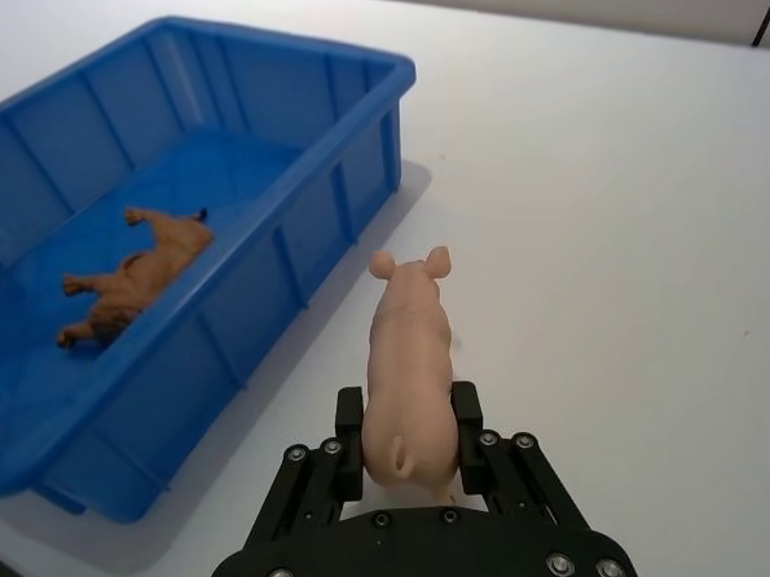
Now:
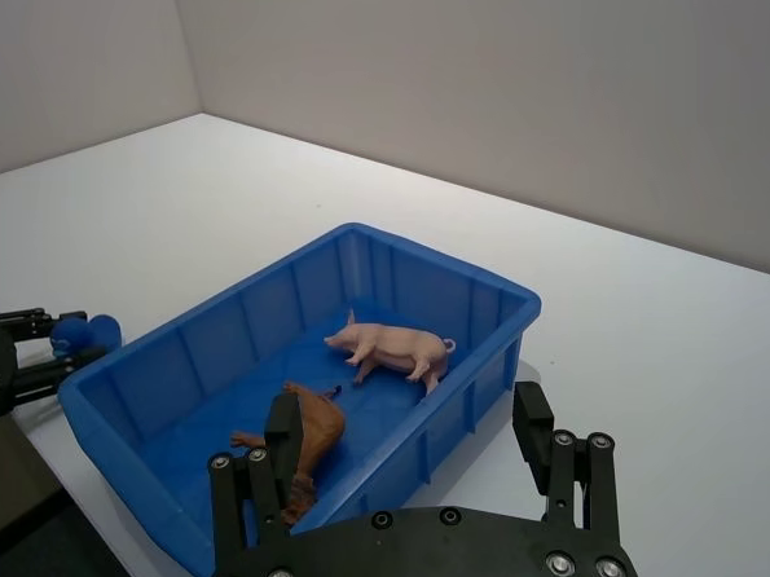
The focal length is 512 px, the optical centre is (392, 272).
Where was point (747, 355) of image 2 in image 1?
[650, 116]
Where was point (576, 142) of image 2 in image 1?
out of view
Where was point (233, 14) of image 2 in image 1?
out of view
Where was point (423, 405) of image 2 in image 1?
[269, 192]
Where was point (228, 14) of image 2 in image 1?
out of view
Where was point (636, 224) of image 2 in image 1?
[521, 5]
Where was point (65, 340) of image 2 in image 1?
out of view
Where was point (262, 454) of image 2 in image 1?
on the gripper
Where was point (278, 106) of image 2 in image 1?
out of view
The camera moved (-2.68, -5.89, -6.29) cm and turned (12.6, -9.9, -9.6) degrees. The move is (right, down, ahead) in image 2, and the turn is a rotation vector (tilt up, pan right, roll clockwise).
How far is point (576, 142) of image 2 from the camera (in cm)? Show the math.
Match in image 1: out of view, so can't triangulate
Depth by eye ≈ 52.1 cm
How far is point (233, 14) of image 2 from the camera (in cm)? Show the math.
Match in image 1: out of view, so can't triangulate
Depth by eye ≈ 75.2 cm
